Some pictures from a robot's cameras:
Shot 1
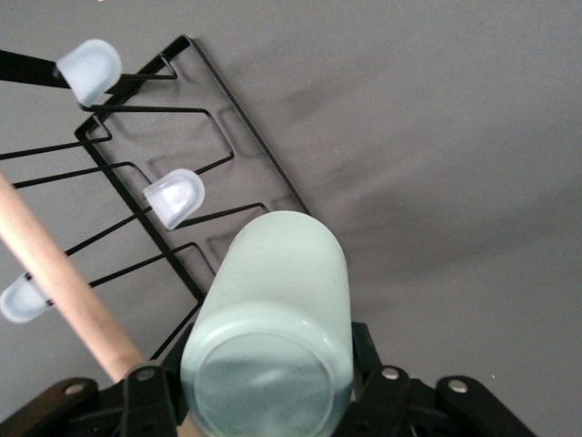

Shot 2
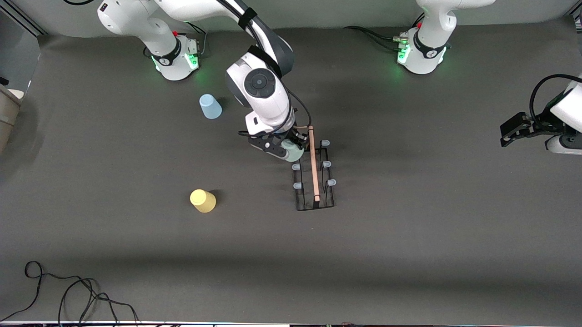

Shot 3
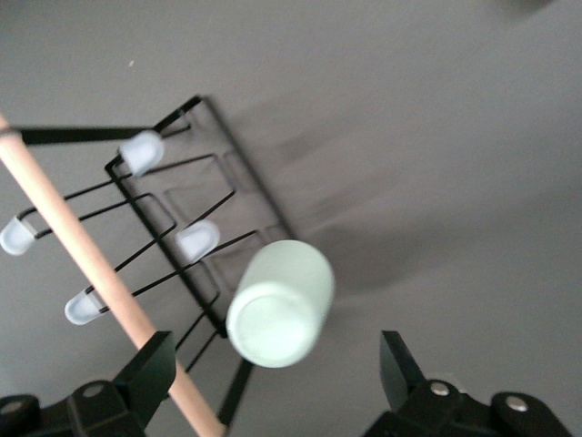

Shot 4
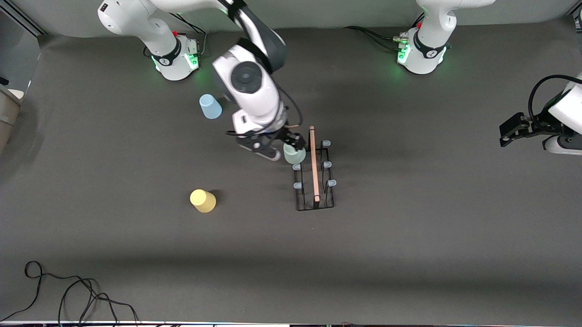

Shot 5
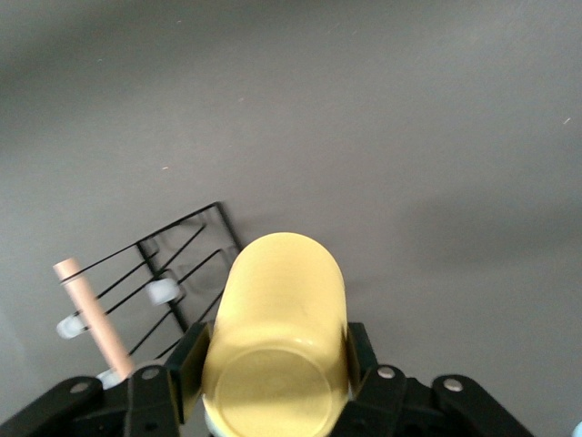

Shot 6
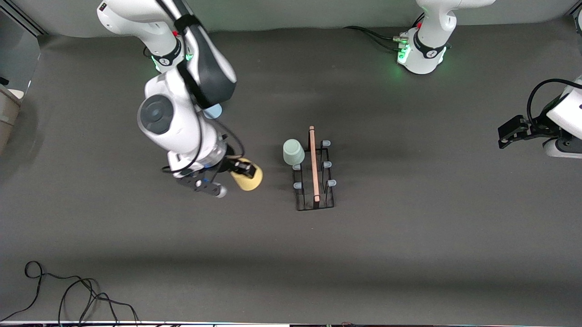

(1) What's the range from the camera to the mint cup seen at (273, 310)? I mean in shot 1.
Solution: 11 centimeters
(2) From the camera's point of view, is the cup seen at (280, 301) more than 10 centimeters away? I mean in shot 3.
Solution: yes
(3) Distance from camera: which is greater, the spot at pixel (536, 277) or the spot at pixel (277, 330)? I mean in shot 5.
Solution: the spot at pixel (536, 277)
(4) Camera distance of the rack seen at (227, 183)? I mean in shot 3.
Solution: 36 centimeters
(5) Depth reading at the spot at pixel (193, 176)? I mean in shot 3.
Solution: 36 centimeters
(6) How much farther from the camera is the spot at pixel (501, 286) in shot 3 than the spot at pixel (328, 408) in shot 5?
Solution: 22 centimeters
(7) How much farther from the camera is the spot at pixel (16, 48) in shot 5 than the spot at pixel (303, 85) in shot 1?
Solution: 16 centimeters
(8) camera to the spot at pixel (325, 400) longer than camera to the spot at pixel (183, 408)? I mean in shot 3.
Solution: yes
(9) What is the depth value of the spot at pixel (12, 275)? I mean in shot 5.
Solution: 52 centimeters
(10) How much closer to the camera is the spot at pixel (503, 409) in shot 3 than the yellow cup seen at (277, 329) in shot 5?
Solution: 3 centimeters
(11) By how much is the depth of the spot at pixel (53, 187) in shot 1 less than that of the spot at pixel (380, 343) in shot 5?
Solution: 12 centimeters
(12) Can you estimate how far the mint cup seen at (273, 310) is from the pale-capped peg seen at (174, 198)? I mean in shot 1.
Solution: 7 centimeters
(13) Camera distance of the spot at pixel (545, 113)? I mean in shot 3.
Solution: 31 centimeters
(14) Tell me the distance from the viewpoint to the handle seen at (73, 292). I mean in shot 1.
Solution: 14 centimeters
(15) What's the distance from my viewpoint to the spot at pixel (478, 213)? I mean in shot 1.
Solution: 28 centimeters
